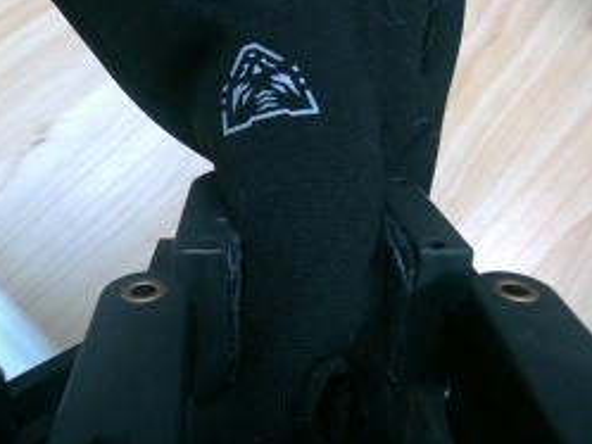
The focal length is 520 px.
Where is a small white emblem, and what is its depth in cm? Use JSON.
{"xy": [267, 89], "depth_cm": 9.2}
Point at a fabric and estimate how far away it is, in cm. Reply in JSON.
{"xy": [296, 138], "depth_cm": 8.9}
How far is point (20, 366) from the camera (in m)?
0.214
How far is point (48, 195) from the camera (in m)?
0.242
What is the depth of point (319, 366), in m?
0.084
